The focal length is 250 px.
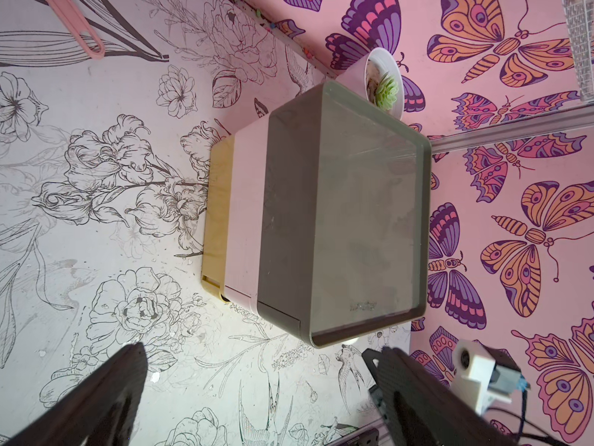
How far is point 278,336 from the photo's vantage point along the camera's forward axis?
0.442 metres

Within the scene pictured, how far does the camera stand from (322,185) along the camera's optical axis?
20.0 centimetres

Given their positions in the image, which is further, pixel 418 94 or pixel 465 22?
pixel 418 94

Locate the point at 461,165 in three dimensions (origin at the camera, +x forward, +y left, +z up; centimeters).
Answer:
(80.1, -47.1, 15.9)

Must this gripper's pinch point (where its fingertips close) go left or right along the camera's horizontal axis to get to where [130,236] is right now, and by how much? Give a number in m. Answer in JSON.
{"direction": "left", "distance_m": 0.193}

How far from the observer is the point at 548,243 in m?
0.653

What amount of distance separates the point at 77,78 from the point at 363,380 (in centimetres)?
73.4

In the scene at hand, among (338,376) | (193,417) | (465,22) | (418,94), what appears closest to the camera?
(193,417)

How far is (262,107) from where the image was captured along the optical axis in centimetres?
41.3

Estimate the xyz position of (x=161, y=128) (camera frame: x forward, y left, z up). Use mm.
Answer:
(305, 179, 116)

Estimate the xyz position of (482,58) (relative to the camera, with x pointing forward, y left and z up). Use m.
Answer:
(0.518, -0.343, 0.291)

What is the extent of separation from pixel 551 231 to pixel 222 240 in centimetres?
74.9

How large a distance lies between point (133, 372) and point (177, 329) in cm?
28.4

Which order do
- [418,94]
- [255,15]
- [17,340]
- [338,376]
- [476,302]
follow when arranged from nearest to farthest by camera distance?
[17,340] → [255,15] → [338,376] → [418,94] → [476,302]

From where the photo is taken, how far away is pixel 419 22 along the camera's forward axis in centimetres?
44.9

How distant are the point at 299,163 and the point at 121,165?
223mm

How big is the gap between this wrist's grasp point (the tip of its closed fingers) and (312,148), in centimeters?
15.0

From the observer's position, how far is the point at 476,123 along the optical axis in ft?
2.416

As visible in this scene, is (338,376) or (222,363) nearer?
(222,363)

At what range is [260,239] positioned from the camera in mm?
252

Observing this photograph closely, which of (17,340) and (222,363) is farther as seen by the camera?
(222,363)

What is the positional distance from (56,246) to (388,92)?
0.516 metres

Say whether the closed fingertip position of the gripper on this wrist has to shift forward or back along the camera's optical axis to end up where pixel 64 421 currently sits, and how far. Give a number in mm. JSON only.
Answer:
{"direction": "back", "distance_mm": 42}

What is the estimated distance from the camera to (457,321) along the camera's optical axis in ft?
2.457

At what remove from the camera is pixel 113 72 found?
0.269 m

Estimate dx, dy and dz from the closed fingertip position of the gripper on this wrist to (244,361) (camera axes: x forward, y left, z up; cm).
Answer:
(30.0, 7.4, -15.8)
